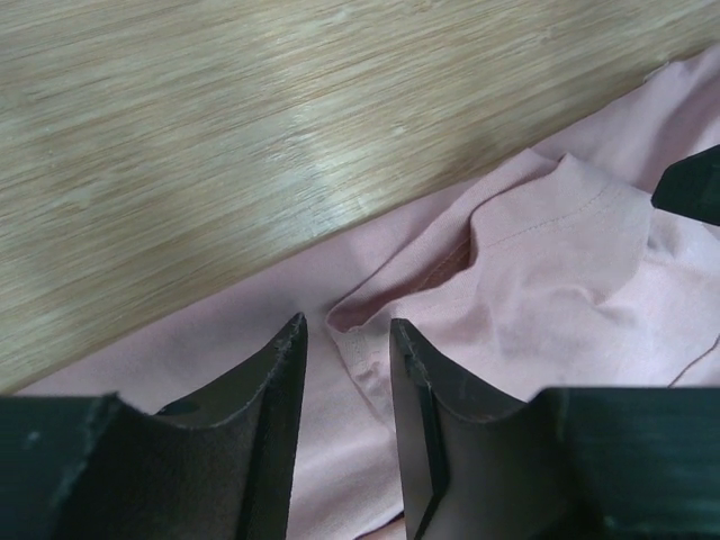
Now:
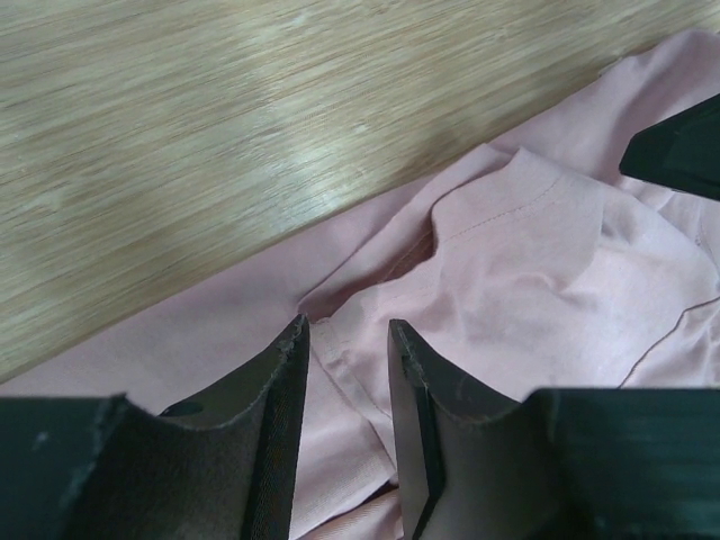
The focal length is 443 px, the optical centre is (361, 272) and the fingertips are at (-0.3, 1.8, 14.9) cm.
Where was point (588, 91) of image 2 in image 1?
[633, 97]
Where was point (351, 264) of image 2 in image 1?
[386, 272]
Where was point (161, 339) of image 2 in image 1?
[188, 345]
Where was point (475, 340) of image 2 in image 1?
[509, 354]
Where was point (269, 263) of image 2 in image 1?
[302, 268]
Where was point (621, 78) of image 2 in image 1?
[667, 84]
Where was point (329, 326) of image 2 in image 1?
[360, 335]
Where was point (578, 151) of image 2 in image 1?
[621, 158]
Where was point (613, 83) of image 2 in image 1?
[659, 89]
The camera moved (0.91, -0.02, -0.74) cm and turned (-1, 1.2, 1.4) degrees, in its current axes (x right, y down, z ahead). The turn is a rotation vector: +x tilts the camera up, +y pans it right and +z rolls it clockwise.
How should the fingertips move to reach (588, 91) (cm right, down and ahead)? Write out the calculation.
In image 1: (633, 97)
Lens distortion: small
Corrected for the turn = (633, 97) rotated by (1, -1.2, -1.4) degrees = (618, 84)
Shift in x = 618 - 588 = 30 px
Pixels from centre = 618 - 361 = 257 px
Depth = (focal length · move right - pixels from centre · move ahead) / shift = (443 · 0.91 - 257 · (-0.74)) / 30 = (403.13 - (-190.18)) / 30 = 593.31 / 30 = 19.8 cm
Right of the camera ≈ 10.3 cm
Down from the camera ≈ -8.2 cm
Offset = (right, down, depth) - fingertips = (10.3, -8.2, 19.8) - (-0.3, 1.8, 14.9) = (10.6, -10.0, 4.9) cm
Between the fingers? no
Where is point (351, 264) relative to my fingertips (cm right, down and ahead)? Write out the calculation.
In image 1: (386, 272)
Lens distortion: small
Corrected for the turn = (386, 272) rotated by (1, -1.2, -1.4) degrees = (377, 264)
Shift in x = 377 - 351 = 26 px
Pixels from centre = 377 - 361 = 16 px
Depth = (focal length · move right - pixels from centre · move ahead) / shift = (443 · 0.91 - 16 · (-0.74)) / 26 = (403.13 - (-11.84)) / 26 = 414.97 / 26 = 16.0 cm
Right of the camera = (x - centre x) · depth / focal length = (351 - 361) · 16.0 / 443 = -0.4 cm
Down from the camera = (y - centre y) · depth / focal length = (264 - 272) · 16.0 / 443 = -0.3 cm
Offset = (right, down, depth) - fingertips = (-0.4, -0.3, 16.0) - (-0.3, 1.8, 14.9) = (-0.1, -2.1, 1.1) cm
Between the fingers? no
